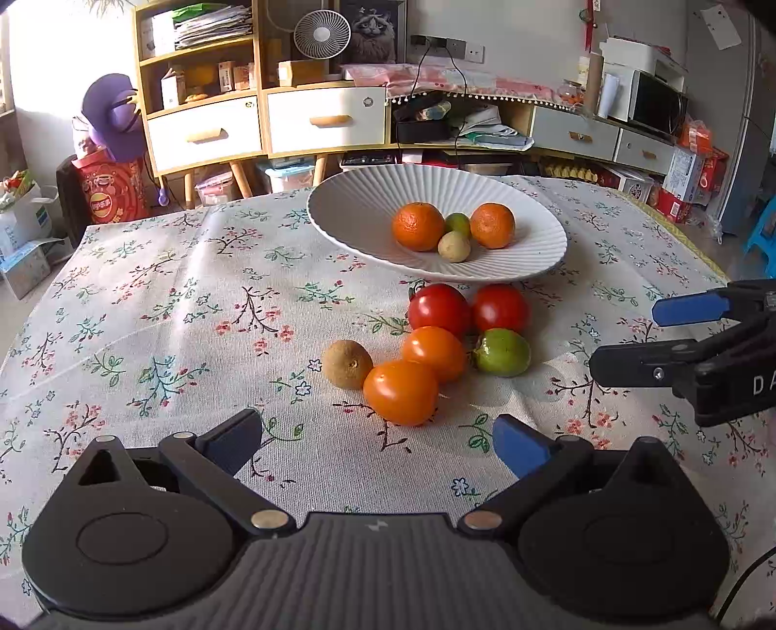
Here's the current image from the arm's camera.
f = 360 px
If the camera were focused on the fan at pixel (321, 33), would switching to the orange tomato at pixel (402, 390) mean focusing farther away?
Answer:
no
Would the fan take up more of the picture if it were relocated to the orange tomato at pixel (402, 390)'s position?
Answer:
yes
